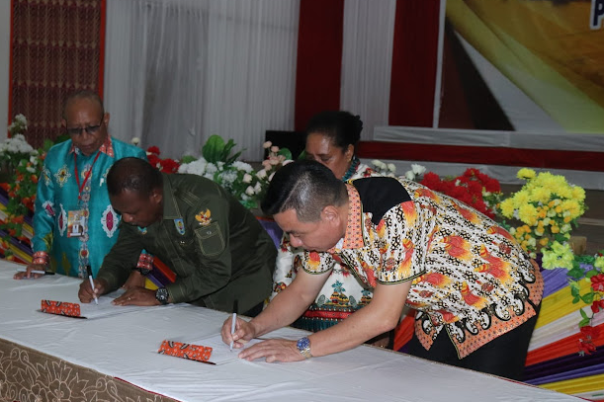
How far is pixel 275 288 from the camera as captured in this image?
2735 millimetres

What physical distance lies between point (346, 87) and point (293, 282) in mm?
10407

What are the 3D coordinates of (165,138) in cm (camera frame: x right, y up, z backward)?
(-189, 86, -1020)

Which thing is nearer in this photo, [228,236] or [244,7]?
[228,236]

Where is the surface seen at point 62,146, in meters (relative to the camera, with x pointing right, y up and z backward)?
(-0.98, 0.22, -3.01)

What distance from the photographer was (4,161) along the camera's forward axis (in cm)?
461

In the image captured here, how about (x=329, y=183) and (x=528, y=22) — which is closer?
(x=329, y=183)

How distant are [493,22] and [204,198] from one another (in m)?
9.63

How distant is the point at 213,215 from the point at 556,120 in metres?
9.16

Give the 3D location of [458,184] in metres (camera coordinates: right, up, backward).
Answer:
(0.71, 0.08, -3.34)

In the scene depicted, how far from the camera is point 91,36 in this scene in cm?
879

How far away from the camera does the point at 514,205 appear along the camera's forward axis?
2.91 metres

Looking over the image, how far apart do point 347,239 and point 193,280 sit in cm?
84

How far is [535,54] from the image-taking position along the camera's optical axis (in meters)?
10.7

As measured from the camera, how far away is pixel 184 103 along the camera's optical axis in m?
10.3

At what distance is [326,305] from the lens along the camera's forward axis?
2.59 metres

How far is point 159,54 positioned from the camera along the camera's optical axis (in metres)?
10.0

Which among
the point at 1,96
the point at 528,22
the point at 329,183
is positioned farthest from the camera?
the point at 528,22

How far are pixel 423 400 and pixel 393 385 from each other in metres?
0.11

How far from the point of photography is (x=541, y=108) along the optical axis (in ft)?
35.0

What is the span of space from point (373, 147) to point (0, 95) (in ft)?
16.2

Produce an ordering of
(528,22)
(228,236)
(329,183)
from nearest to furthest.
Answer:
(329,183) < (228,236) < (528,22)

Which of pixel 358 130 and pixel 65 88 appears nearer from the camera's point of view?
pixel 358 130
